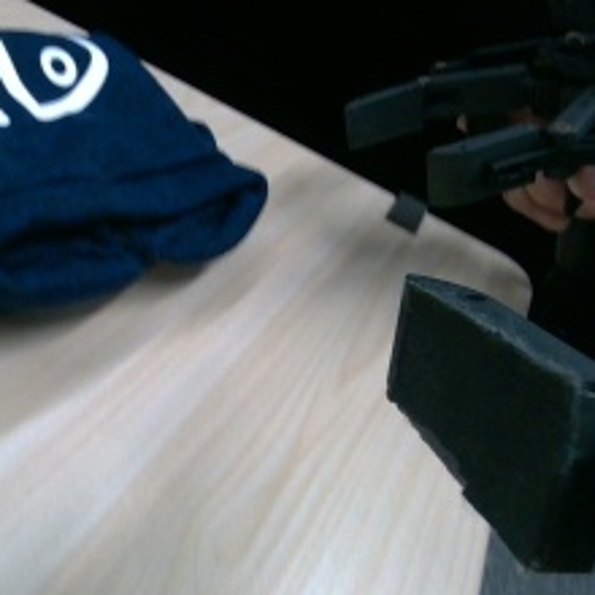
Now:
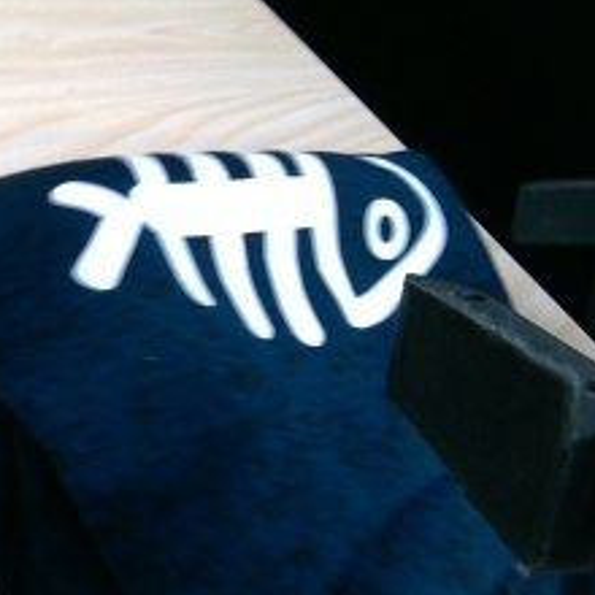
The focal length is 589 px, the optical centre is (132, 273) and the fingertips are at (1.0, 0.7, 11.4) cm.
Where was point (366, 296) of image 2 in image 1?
[47, 104]
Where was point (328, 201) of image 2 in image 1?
[2, 50]
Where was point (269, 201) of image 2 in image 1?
out of view
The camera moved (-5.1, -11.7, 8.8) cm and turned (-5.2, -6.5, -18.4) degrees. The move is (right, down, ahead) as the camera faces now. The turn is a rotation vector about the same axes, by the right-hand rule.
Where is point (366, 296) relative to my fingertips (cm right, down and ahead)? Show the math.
Same point in image 1: (47, 104)
Lens distortion: small
With the camera's turn undone = (47, 104) rotated by (5.2, 6.5, 18.4) degrees = (179, 38)
Disparity in y = 38 - 296 = -258 px
Pixels from centre = 38 - 273 = -235 px
Depth = (focal length × move down - pixels from centre × move ahead) / disparity = (589 × (-11.7) - (-235) × 8.8) / (-258) = (-6891.3 - (-2068)) / (-258) = -4823.3 / (-258) = 18.7 cm
Right of the camera = (x - centre x) × depth / focal length = (366 - 132) × 18.7 / 589 = 7.4 cm
Down from the camera = (y - centre y) × depth / focal length = (296 - 273) × 18.7 / 589 = 0.7 cm
Offset = (right, down, depth) - fingertips = (7.4, 0.7, 18.7) - (1.0, 0.7, 11.4) = (6.4, 0.0, 7.3) cm
Between the fingers? no
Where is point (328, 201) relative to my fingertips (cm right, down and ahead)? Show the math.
Same point in image 1: (2, 50)
Lens distortion: small
With the camera's turn undone = (2, 50) rotated by (5.2, 6.5, 18.4) degrees = (153, -30)
Disparity in y = -30 - 201 = -231 px
Pixels from centre = -30 - 273 = -303 px
Depth = (focal length × move down - pixels from centre × move ahead) / disparity = (589 × (-11.7) - (-303) × 8.8) / (-231) = (-6891.3 - (-2666.4)) / (-231) = -4224.9 / (-231) = 18.3 cm
Right of the camera = (x - centre x) × depth / focal length = (328 - 132) × 18.3 / 589 = 6.1 cm
Down from the camera = (y - centre y) × depth / focal length = (201 - 273) × 18.3 / 589 = -2.2 cm
Offset = (right, down, depth) - fingertips = (6.1, -2.2, 18.3) - (1.0, 0.7, 11.4) = (5.1, -2.9, 6.9) cm
Between the fingers? no
